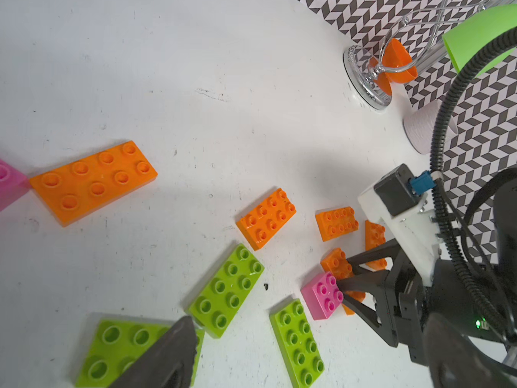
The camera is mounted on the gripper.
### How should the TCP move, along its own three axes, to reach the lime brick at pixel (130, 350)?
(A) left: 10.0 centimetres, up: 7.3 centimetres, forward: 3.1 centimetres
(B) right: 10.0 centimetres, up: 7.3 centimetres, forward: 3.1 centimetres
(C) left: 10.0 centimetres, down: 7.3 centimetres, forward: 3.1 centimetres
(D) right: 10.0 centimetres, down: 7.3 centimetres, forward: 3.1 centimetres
C

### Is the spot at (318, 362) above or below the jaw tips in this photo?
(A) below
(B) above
A

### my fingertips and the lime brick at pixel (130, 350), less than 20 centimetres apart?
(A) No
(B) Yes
B

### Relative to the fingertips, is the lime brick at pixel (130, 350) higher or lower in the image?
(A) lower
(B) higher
A

